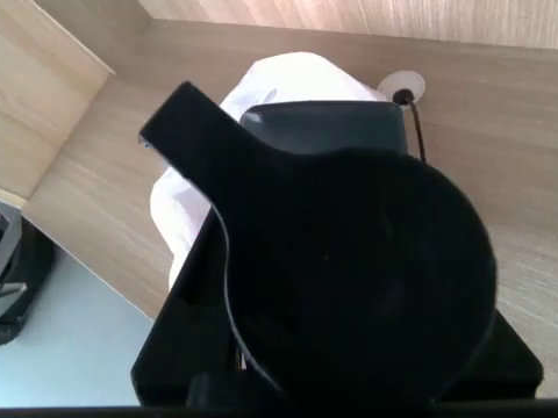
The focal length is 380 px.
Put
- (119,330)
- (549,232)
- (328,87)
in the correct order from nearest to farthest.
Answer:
(549,232) < (328,87) < (119,330)

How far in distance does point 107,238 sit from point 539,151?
1.873 feet

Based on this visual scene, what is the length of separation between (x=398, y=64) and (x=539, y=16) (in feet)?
0.506

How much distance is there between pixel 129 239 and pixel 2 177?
1.049ft

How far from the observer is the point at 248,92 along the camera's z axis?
46.2 cm

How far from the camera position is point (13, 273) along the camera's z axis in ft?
4.806

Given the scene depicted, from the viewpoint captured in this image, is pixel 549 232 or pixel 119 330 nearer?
pixel 549 232

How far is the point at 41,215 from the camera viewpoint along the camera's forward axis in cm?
67.7

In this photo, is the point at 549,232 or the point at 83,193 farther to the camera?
the point at 83,193

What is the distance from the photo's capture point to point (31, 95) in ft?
2.185

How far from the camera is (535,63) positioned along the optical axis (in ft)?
1.364

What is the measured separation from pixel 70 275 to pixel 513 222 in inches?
70.66

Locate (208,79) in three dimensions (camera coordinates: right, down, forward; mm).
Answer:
(-118, -219, 636)

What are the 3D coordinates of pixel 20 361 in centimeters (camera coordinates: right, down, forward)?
(-110.0, 65.1, 158.2)

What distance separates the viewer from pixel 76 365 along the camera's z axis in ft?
4.811

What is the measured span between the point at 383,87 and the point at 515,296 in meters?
0.281

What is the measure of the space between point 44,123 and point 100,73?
0.146 metres

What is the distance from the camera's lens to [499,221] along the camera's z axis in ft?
1.202

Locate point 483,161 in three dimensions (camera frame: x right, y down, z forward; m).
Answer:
(0.212, -0.049, 0.395)

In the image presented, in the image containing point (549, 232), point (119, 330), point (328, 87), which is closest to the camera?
point (549, 232)

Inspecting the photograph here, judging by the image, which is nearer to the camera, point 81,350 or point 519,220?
point 519,220

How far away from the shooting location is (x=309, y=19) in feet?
1.805

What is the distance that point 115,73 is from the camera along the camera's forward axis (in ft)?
2.480
